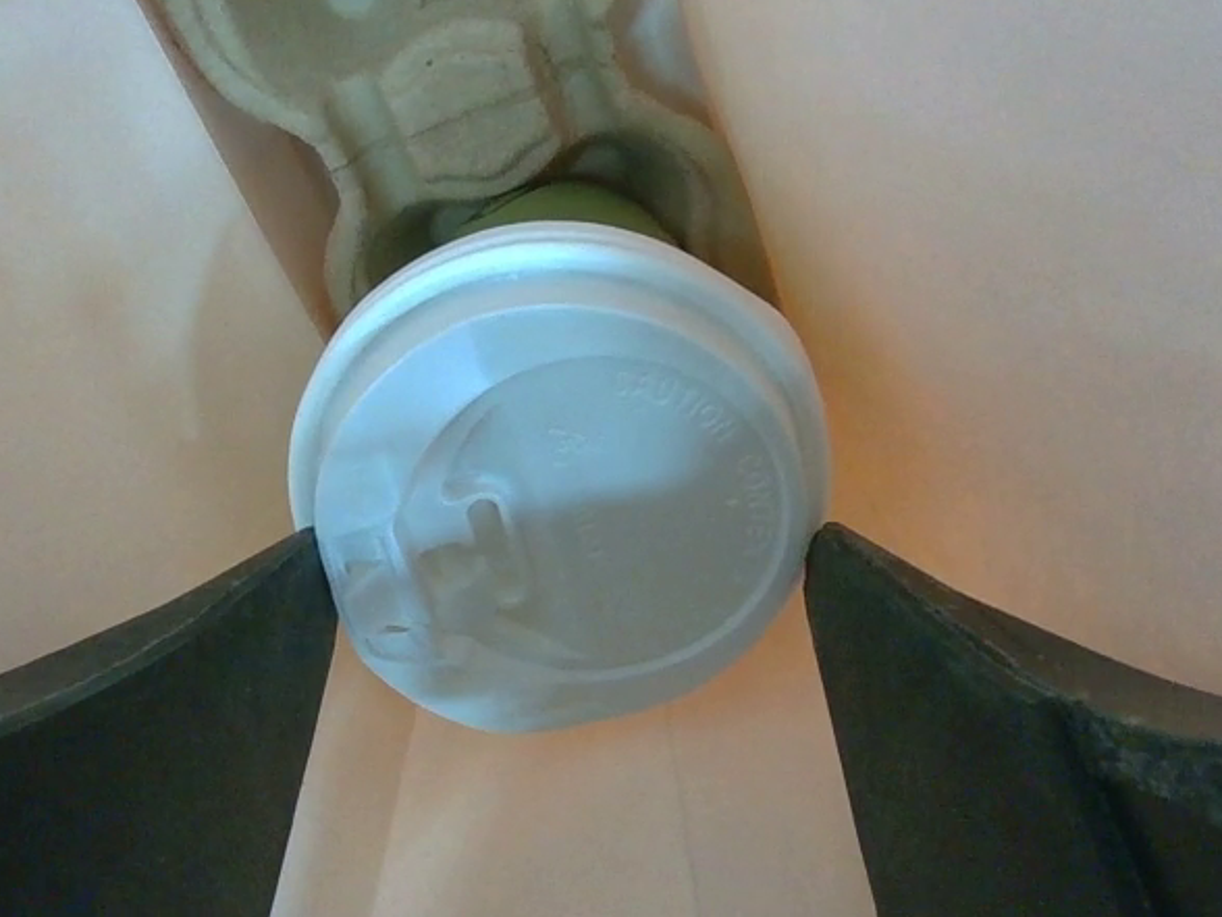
The picture puts the white lid at a depth of 12.3 centimetres.
The true width of the white lid is 7.6 centimetres.
